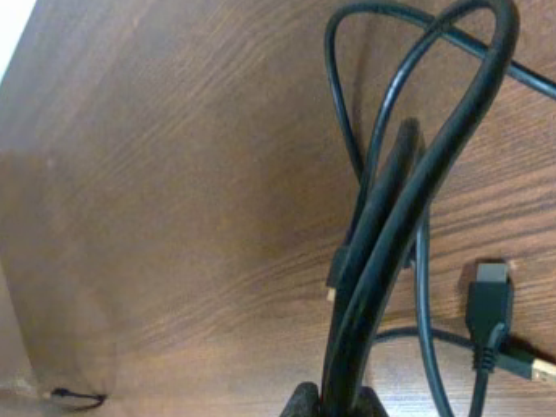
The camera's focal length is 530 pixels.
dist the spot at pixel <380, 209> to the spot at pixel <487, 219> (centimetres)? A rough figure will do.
Roughly 17 centimetres in a straight line.

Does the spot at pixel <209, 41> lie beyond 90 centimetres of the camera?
No

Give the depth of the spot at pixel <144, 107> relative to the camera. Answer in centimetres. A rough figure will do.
49 centimetres or so.

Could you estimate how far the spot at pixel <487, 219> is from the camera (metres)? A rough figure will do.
Depth: 0.25 metres.

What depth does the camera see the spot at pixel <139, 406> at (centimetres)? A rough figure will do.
Maybe 62 centimetres.

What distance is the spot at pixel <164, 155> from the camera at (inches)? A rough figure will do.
I'd say 19 inches.

